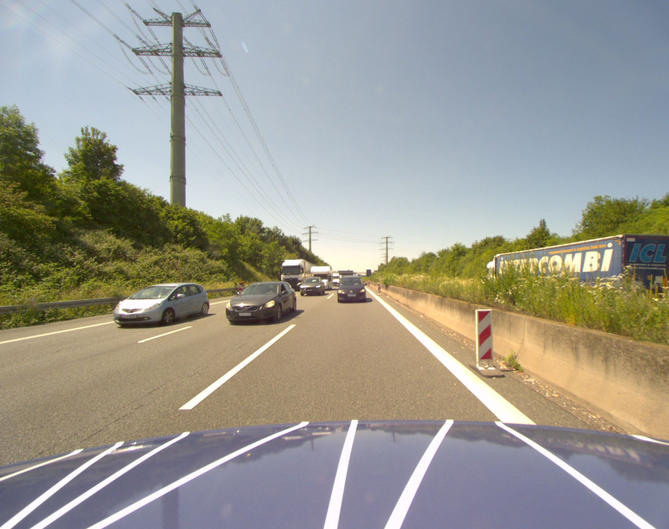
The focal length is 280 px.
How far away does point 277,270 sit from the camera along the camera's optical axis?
60.9 m

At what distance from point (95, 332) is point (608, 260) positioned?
2443 centimetres

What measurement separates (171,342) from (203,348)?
162cm

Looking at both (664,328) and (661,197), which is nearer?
(664,328)

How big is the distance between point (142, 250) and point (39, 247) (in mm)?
9769

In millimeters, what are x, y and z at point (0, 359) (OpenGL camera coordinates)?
(-7614, -2200, -6941)

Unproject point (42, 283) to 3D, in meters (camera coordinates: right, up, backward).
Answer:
(-15.40, -1.08, -16.13)

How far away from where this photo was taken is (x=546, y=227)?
42.1m

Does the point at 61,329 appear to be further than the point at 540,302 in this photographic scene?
Yes

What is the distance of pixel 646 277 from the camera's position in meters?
12.8

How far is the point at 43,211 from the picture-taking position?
1901 centimetres

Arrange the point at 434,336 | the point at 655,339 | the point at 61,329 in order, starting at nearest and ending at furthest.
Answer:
1. the point at 655,339
2. the point at 434,336
3. the point at 61,329

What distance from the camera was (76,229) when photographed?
23.8m

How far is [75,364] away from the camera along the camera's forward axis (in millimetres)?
6196

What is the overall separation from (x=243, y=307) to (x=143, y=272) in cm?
1906

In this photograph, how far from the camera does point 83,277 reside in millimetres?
18631

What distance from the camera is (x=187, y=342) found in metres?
7.86

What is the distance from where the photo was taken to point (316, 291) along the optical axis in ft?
80.0

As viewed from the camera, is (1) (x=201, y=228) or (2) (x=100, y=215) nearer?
(2) (x=100, y=215)

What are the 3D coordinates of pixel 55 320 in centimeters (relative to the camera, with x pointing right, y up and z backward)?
(-1169, -241, -1270)

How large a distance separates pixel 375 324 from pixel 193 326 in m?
6.62

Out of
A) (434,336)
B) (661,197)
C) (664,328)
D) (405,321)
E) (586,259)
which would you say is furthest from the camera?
(661,197)

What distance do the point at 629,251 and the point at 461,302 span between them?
13.7 meters
